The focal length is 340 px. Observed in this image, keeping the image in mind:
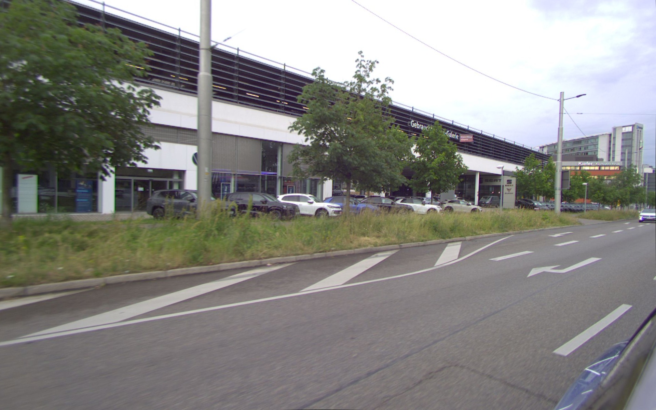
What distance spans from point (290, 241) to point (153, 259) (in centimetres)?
359

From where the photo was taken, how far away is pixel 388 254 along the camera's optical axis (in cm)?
1032

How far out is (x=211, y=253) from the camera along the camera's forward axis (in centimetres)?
765

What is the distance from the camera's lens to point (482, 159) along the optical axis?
5901 cm

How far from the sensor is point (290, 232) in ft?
36.2

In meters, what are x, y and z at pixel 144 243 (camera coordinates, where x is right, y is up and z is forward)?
(-4.11, -0.93, 7.77)

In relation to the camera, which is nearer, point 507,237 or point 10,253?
point 10,253

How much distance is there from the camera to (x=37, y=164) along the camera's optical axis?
33.1 ft

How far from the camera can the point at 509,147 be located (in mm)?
70774

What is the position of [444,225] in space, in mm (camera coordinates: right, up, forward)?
(5492, -1070, 15395)

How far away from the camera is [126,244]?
7.75m

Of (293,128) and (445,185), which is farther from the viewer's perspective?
(445,185)

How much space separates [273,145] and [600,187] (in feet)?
132

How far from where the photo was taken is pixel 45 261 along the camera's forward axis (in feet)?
20.8

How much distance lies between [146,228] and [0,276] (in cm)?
363

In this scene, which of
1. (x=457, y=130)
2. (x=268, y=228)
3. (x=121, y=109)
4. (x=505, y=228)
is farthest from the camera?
(x=457, y=130)

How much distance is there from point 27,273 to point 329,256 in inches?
256

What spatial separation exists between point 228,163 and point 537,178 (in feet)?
154

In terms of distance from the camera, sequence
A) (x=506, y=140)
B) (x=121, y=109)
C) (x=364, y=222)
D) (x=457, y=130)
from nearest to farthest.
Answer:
(x=121, y=109) → (x=364, y=222) → (x=457, y=130) → (x=506, y=140)

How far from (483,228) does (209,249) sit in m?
14.6

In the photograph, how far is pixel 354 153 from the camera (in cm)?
1190

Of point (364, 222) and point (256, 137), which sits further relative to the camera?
point (256, 137)

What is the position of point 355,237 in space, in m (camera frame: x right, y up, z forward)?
(1.11, -1.22, 11.92)
